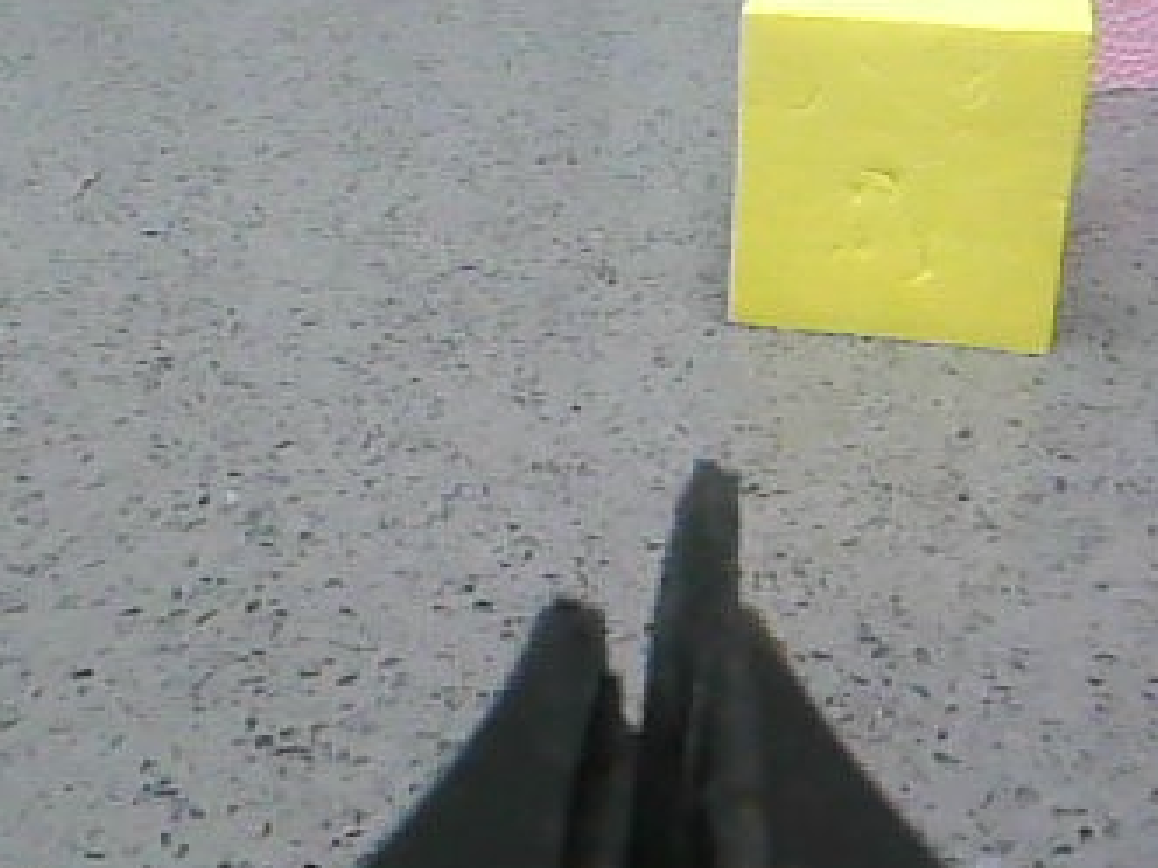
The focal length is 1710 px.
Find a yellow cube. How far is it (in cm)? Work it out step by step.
Pixel: (918, 64)
Edges: (743, 116), (1077, 150)
Span in pixels = √((1077 - 743)² + (150 - 116)²) = 336 px
Real span ≈ 5.9 cm
Depth = focal length × real span / span in pixels = 1710 × 5.9 / 336 = 30.0 cm
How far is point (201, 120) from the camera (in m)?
0.417
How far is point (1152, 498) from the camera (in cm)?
27.5
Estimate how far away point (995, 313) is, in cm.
31.6
